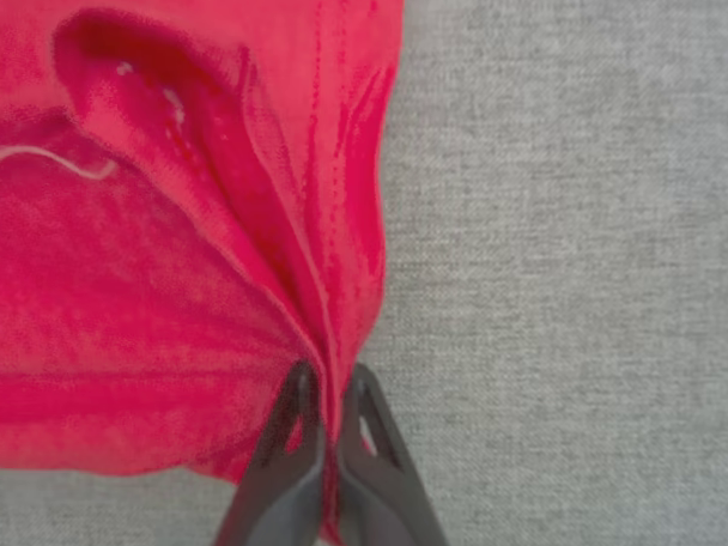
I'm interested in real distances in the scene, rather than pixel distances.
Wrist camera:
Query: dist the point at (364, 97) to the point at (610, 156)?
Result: around 5 cm
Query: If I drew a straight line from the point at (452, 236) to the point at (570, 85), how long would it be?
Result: around 4 cm
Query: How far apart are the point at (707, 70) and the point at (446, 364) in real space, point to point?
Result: around 8 cm
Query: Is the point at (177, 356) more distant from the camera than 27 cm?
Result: no
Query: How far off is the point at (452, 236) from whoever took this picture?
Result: around 13 cm
